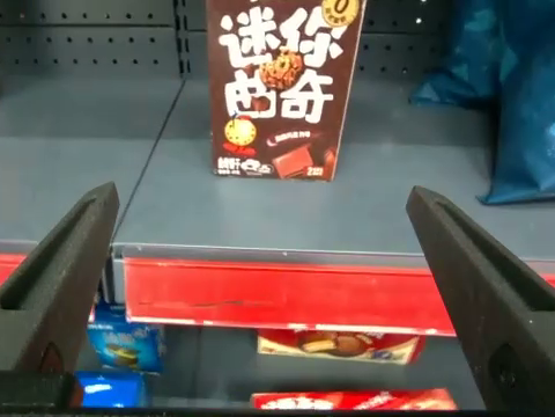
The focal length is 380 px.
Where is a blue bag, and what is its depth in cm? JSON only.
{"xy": [463, 85], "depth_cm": 37.3}
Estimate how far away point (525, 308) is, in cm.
7.6
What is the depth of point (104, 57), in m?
0.44
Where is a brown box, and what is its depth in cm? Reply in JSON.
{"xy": [282, 42], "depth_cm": 23.1}
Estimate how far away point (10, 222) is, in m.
0.25
